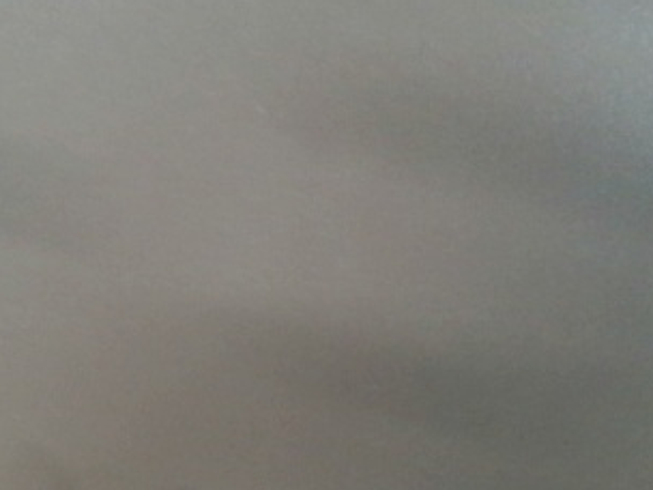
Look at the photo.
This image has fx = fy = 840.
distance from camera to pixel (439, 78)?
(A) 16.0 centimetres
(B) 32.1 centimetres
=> B
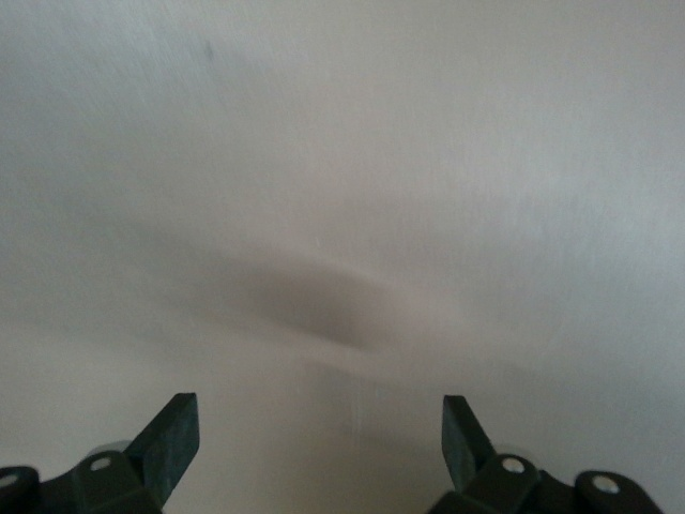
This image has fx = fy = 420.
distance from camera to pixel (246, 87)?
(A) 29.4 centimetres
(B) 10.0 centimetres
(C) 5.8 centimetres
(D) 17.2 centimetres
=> D
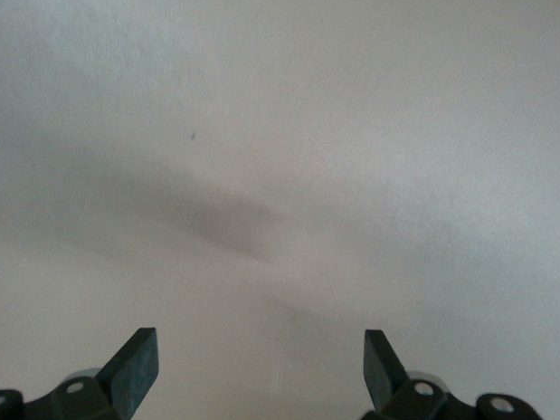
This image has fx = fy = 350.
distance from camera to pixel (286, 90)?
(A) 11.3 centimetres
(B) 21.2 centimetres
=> B
